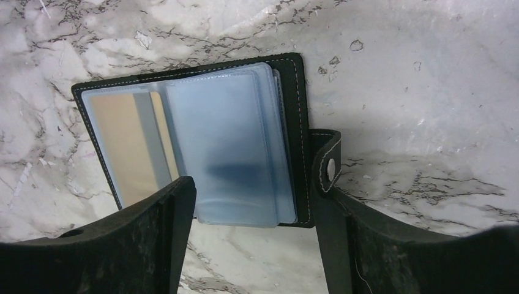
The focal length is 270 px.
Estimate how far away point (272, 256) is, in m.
0.19
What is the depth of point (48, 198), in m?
0.25
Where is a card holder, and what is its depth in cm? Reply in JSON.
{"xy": [233, 142], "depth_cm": 15.2}
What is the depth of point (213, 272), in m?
0.21
